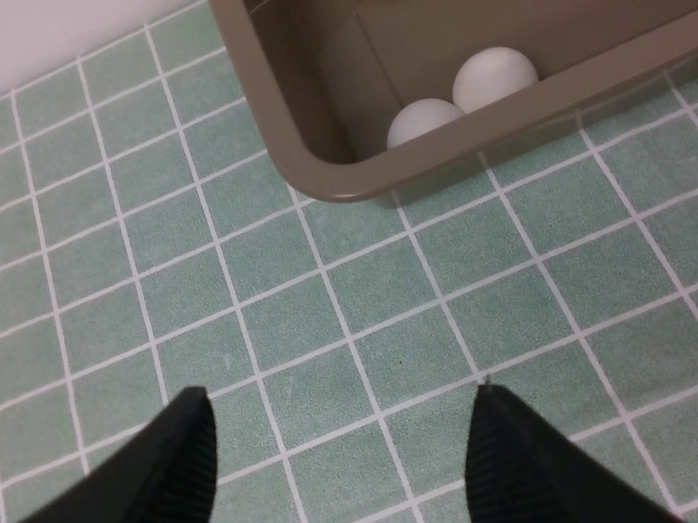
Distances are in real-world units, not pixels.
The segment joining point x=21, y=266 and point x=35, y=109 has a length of 105 millimeters.
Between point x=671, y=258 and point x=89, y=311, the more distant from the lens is point x=89, y=311.
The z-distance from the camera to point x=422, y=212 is 326 millimeters.
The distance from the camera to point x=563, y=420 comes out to 280 millimeters.
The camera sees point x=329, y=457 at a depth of 293 millimeters.
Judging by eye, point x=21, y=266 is 363 millimeters from the camera.
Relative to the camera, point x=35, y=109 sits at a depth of 403 millimeters.
